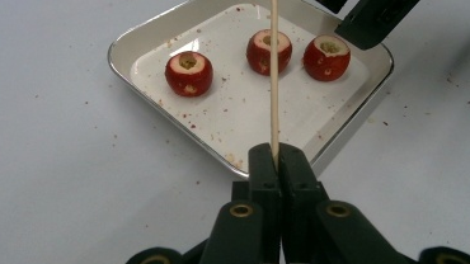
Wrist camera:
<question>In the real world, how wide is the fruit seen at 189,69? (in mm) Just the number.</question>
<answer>28</answer>
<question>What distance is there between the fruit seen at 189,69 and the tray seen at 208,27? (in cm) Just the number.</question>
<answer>6.9</answer>
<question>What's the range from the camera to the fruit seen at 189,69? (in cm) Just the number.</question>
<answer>16.8</answer>
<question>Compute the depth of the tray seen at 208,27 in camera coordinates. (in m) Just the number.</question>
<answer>0.218</answer>
